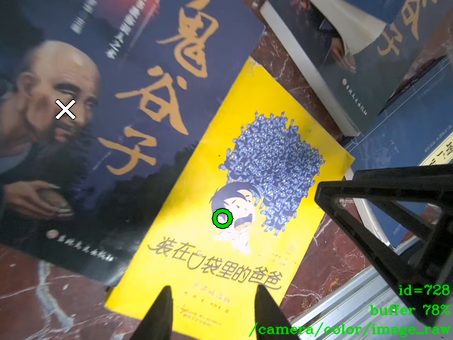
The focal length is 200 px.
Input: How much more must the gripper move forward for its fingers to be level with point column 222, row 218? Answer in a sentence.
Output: For the fingertips to be even with point column 222, row 218, the arm must advance 7.6 centimeters.
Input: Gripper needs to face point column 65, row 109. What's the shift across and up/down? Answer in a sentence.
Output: The in-plane displacement between the gripper axis and point column 65, row 109 amounts to 9.1 centimeters left and 6.8 centimeters up.
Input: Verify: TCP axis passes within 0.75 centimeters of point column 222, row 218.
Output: no
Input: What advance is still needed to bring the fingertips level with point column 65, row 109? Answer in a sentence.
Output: The remaining forward travel before the fingers are even with point column 65, row 109 is 6.7 centimeters.
